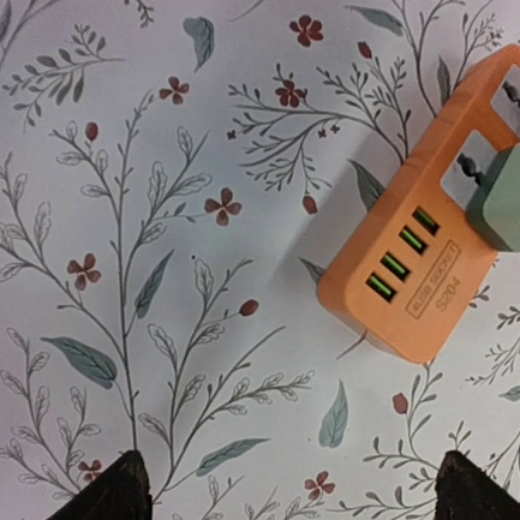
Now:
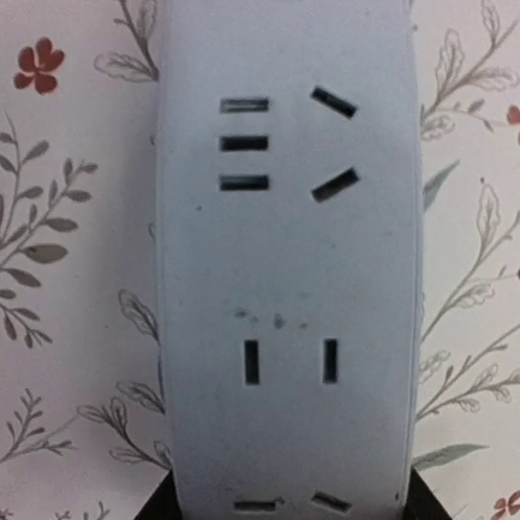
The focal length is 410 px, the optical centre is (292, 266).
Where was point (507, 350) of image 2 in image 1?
[251, 366]
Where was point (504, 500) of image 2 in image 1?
[312, 480]
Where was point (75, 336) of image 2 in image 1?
out of view
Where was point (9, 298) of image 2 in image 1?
out of view
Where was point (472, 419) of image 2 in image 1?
[244, 419]
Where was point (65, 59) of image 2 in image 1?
out of view
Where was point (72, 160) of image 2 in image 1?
out of view
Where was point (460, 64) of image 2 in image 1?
[165, 183]
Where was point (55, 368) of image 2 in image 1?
out of view
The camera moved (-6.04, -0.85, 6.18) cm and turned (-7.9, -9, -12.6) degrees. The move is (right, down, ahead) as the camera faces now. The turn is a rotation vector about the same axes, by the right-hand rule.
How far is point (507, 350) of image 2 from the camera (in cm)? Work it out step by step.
Match in image 1: (251, 366)
Lens distortion: too large to triangulate
Depth by eye: about 10.9 cm
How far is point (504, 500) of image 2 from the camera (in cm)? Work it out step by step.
Match in image 1: (312, 480)
Lens distortion: too large to triangulate
Depth by eye: about 12.0 cm
